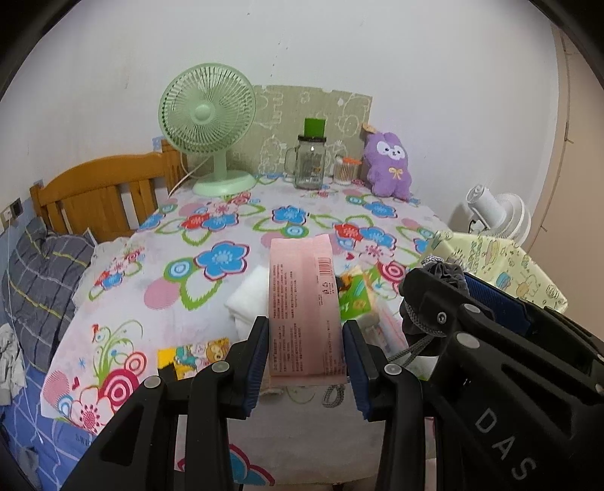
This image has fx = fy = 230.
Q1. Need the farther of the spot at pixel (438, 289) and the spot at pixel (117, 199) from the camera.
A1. The spot at pixel (117, 199)

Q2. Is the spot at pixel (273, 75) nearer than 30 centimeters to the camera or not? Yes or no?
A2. No

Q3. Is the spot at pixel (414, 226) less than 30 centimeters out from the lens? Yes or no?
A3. No

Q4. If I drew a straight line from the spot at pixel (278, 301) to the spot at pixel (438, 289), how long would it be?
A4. Roughly 8.2 centimeters

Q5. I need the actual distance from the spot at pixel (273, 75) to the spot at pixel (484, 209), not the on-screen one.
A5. Roughly 80.0 centimeters

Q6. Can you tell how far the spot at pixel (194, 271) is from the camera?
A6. Roughly 30.6 centimeters

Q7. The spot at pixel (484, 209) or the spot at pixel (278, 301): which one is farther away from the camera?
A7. The spot at pixel (484, 209)

